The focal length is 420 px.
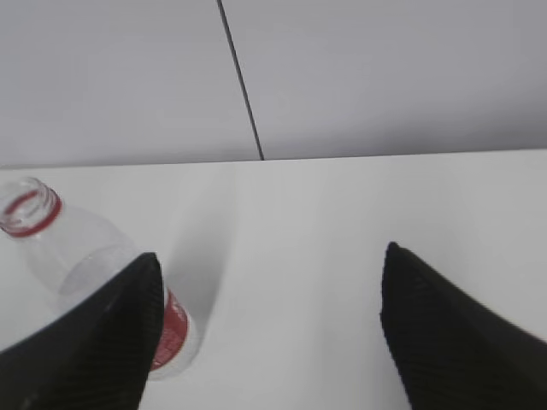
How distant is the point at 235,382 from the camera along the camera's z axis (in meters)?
0.350

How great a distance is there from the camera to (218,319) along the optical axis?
389 mm

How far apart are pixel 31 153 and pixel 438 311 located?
0.644 metres

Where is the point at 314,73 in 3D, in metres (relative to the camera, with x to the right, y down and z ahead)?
(0.042, -0.125, 0.452)

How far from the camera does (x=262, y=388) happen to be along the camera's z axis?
344 mm

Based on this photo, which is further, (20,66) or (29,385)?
(20,66)

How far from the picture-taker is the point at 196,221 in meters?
0.469

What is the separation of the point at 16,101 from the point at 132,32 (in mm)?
206

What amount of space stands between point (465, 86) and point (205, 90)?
28.4 cm

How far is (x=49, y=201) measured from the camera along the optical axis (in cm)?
21.7

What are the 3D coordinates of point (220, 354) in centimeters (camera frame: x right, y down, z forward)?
(-4.8, 14.4, 36.7)

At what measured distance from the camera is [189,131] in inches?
21.13

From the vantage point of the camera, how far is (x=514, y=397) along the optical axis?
6.6 centimetres

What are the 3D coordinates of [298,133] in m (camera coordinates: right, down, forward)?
(0.029, -0.069, 0.520)

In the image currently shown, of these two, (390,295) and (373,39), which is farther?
(373,39)

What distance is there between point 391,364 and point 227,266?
17.6cm

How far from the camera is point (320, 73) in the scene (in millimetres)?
451

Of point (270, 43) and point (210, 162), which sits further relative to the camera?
point (210, 162)

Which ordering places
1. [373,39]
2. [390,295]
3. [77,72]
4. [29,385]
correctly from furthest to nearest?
[77,72]
[373,39]
[390,295]
[29,385]

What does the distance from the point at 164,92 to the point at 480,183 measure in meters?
0.371

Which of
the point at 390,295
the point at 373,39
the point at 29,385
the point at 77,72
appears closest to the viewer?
the point at 29,385

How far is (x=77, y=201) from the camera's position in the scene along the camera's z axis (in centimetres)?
50.8

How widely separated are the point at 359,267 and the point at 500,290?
0.124m
